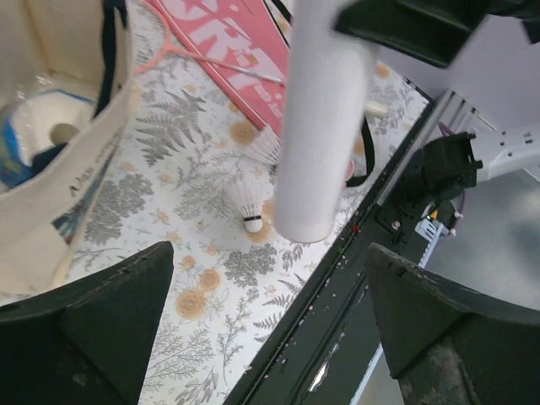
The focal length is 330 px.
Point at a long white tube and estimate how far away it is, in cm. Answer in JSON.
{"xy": [332, 65], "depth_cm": 21.7}
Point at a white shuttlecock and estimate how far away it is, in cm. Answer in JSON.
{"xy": [245, 193], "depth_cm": 52.6}
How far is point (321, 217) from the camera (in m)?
0.30
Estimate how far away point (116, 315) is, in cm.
9.6
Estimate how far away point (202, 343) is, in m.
0.44
